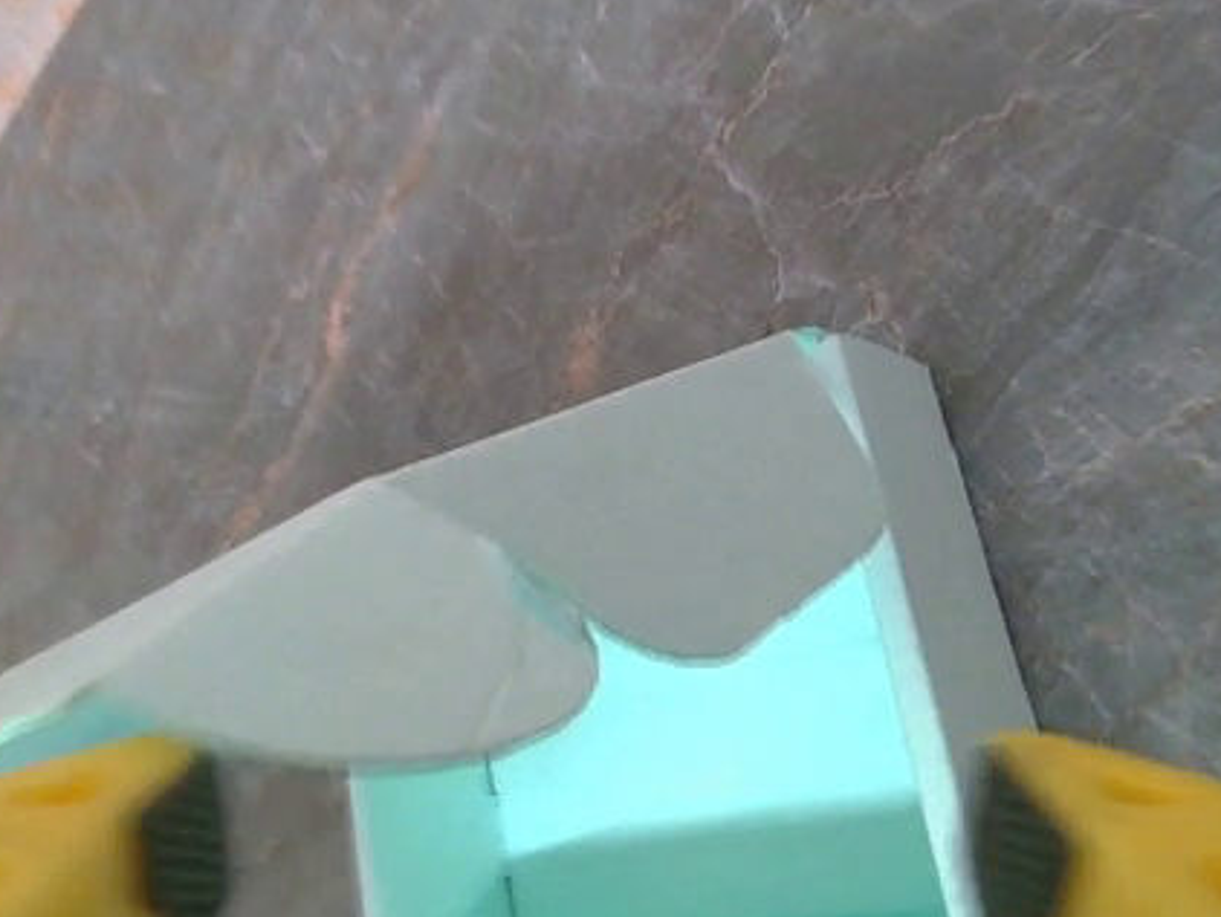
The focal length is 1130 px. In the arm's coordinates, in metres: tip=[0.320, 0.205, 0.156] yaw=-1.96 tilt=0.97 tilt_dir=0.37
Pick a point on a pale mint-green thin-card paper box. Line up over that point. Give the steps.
Pale mint-green thin-card paper box: at (759, 684)
Going straight down, the gripper lands at: (1178, 673)
Offset right in the image ≈ -0.083 m
Offset up in the image ≈ -0.007 m
Image right, in the arm's axes = (cos(yaw), sin(yaw)) = (cos(-1.96), sin(-1.96)) = (-0.379, -0.925)
Image up, in the arm's axes = (-sin(yaw), cos(yaw)) = (0.925, -0.379)
Move = offset right × image right + offset up × image up = -0.083 × (-0.379, -0.925) + (-0.007) × (0.925, -0.379) = (0.025, 0.079) m
Goal = tip + move = (0.320, 0.205) + (0.025, 0.079) = (0.345, 0.284) m
Length of the move = √(0.025² + 0.079²) = 0.083 m
Lined up to begin with (within 0.02 m)? 0.083 ≥ 0.02, so no
